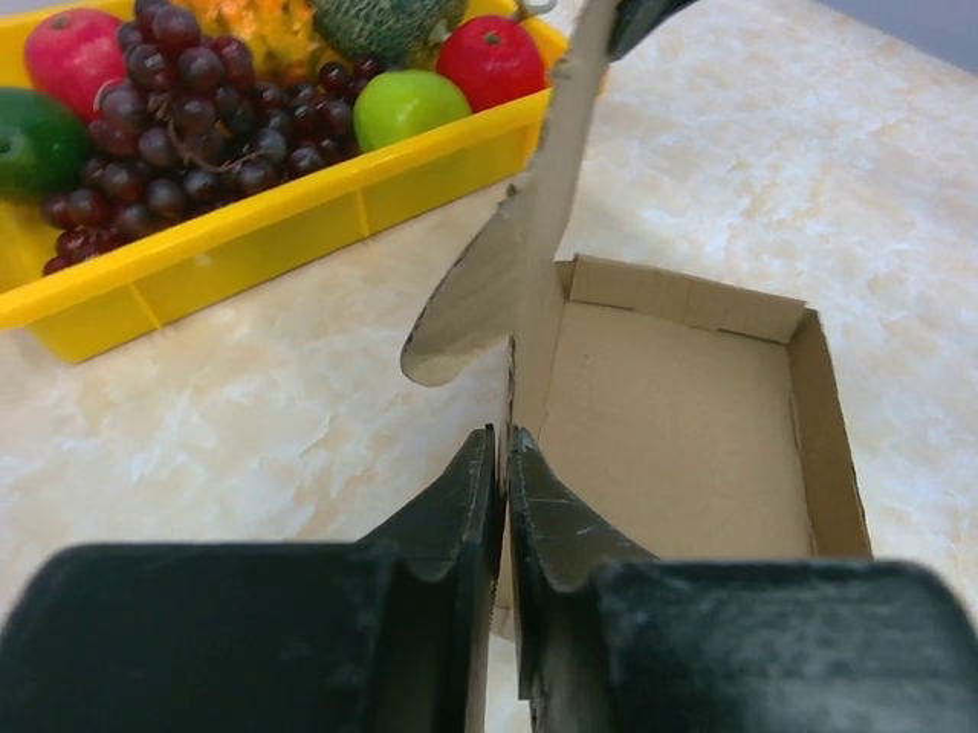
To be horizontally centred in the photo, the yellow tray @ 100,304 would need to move right.
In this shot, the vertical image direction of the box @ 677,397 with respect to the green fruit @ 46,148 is down.
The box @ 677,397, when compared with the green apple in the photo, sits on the right.
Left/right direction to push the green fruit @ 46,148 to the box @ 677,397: right.
